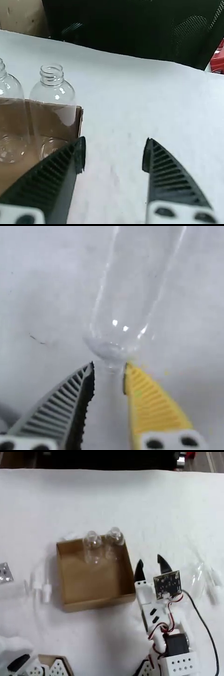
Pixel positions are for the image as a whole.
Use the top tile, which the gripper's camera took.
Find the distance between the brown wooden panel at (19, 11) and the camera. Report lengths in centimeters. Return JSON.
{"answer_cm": 113.9}
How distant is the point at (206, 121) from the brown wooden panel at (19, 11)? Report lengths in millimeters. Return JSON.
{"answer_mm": 1155}
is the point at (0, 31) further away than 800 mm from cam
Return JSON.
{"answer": false}
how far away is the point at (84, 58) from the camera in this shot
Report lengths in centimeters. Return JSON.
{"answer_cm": 42.2}
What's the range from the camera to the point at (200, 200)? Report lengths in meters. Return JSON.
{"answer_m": 0.083}
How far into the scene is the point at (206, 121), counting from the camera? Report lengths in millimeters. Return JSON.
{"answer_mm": 324}
